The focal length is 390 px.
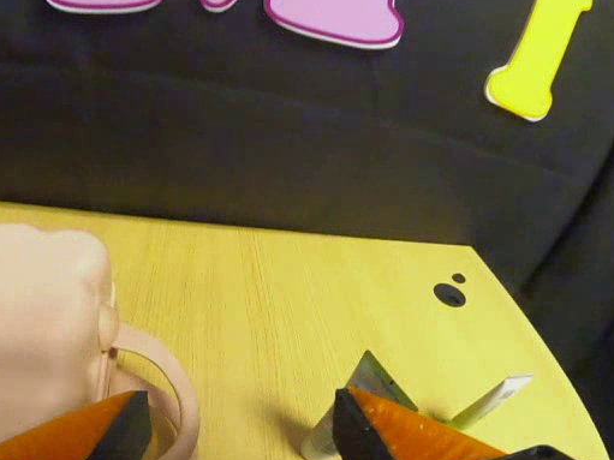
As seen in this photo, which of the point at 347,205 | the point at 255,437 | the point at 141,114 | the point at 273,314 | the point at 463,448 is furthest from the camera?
the point at 347,205

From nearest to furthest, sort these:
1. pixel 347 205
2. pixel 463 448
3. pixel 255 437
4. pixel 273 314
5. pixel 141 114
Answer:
pixel 463 448
pixel 255 437
pixel 141 114
pixel 273 314
pixel 347 205

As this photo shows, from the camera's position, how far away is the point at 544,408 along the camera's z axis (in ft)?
1.314

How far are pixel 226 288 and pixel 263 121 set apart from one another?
0.224m

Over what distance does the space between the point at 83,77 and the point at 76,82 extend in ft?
0.035

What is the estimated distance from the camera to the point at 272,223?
0.545 m

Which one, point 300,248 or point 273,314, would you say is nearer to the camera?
point 273,314

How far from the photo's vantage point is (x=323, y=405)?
349 millimetres

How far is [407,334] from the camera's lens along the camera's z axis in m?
0.465

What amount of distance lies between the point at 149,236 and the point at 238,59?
0.937 ft

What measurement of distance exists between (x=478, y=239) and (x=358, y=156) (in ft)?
1.093

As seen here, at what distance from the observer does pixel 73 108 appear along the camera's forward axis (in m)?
0.340

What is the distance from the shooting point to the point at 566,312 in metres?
0.718

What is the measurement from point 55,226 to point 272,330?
0.323 metres

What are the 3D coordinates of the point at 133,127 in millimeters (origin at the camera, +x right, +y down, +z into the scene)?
(-185, -127, 379)

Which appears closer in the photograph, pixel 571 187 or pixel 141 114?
pixel 141 114

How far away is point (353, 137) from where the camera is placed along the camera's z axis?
452 millimetres

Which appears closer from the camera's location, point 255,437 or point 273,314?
point 255,437

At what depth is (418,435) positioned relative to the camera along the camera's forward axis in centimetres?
10.8

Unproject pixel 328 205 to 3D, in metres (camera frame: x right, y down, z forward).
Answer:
(0.030, -0.037, 0.536)

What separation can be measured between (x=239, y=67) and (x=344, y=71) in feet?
0.361

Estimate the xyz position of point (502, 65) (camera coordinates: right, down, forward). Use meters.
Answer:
(0.260, -0.233, 0.410)

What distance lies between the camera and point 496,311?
0.547 m
